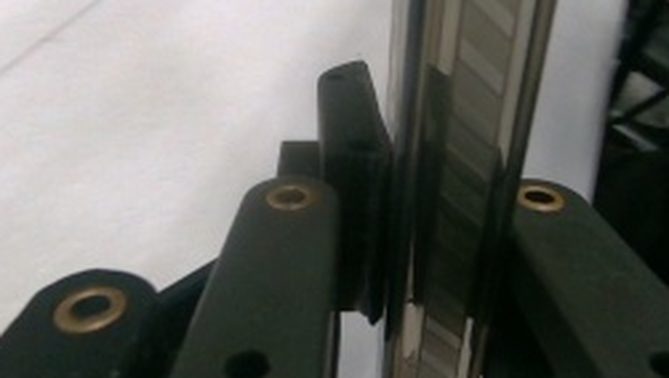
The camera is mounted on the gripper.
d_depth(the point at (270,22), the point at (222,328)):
17.1 centimetres.
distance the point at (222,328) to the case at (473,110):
3.4 centimetres.
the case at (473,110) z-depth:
6.1 centimetres.
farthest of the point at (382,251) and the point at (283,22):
The point at (283,22).
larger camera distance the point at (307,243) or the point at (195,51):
The point at (195,51).
